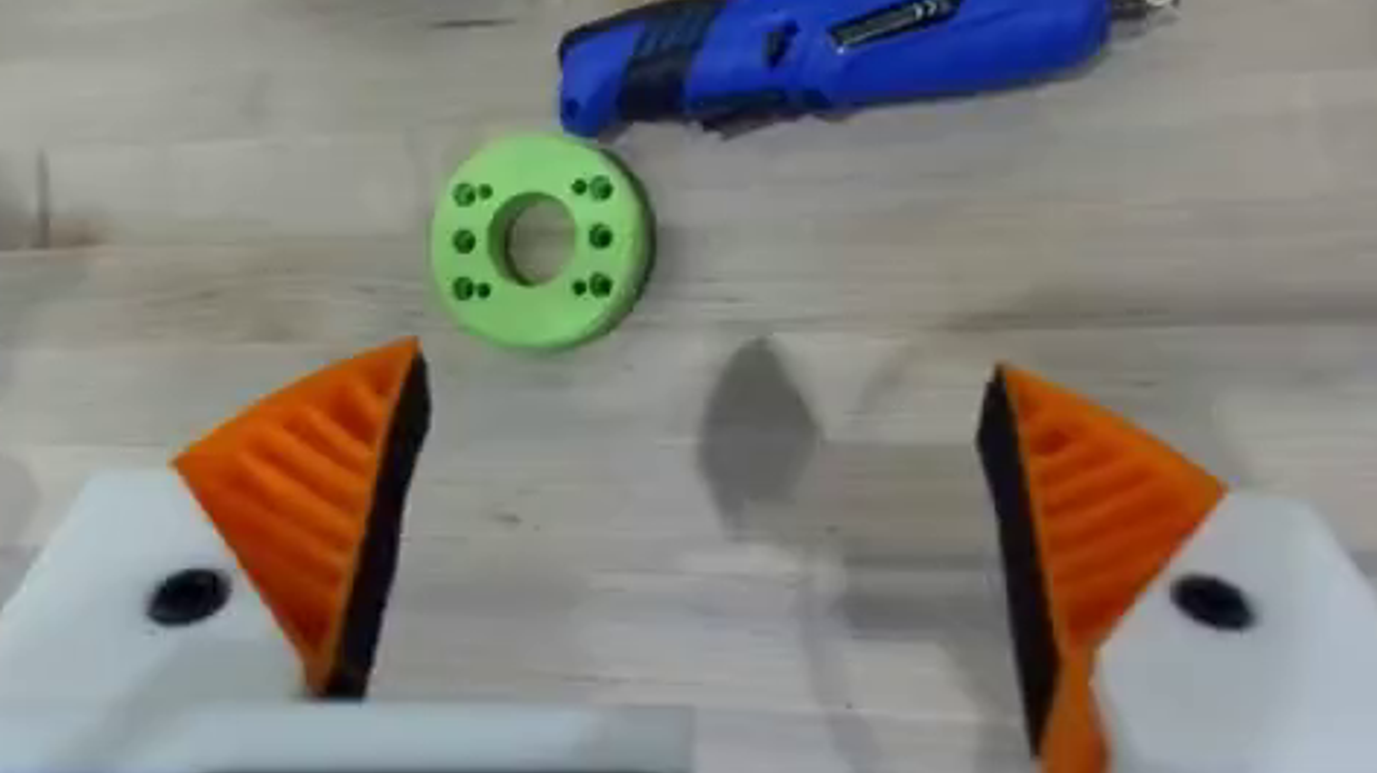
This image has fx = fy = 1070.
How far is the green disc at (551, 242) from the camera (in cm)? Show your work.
Physical size ≈ 8.9 cm
Endpoints: (433, 242), (649, 242)
Size in the image = 649 - 433 = 216 px
Depth = focal length × physical size / size in the image = 1070 × 8.9 / 216 = 44.1 cm
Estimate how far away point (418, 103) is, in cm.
46.2
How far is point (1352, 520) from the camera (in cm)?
37.2
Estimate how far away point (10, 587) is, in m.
0.49
